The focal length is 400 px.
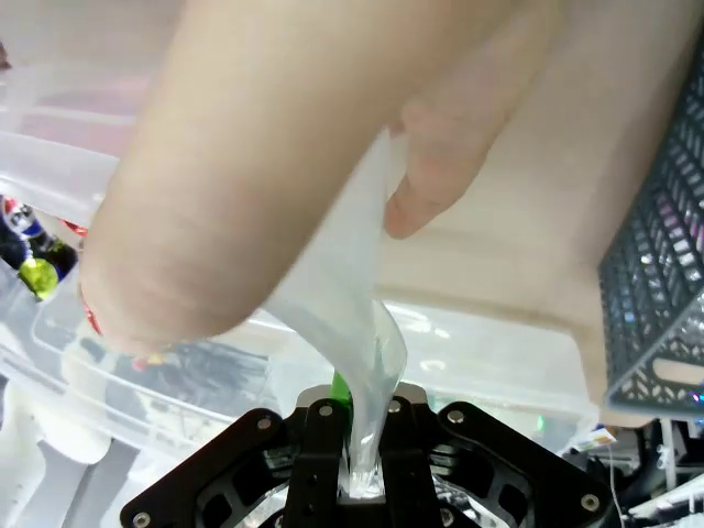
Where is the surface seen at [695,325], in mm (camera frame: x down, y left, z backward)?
(48, -310, -263)

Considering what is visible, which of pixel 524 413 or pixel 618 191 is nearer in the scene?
pixel 618 191

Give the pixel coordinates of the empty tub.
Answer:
(472, 352)

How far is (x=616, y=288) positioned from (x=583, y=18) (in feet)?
0.658

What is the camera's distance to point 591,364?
16.08 inches

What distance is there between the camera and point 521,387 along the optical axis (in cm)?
32.4

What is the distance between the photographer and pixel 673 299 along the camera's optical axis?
18.4 cm

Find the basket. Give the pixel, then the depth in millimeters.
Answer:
(660,275), 204 millimeters

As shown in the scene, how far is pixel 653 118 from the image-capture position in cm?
20.8

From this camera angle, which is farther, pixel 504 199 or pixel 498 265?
pixel 498 265

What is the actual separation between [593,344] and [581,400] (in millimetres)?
107

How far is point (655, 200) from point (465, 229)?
0.157 meters

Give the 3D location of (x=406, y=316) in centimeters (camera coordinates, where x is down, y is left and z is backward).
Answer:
(4.6, -5.6, -41.0)

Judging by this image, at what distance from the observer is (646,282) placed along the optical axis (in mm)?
221

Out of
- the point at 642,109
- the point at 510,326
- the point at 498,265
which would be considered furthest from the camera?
the point at 510,326

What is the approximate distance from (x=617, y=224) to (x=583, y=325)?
13.1 centimetres

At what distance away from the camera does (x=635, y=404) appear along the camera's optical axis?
9.50 inches

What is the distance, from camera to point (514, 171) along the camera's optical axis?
0.274 m

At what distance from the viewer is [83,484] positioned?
570 mm
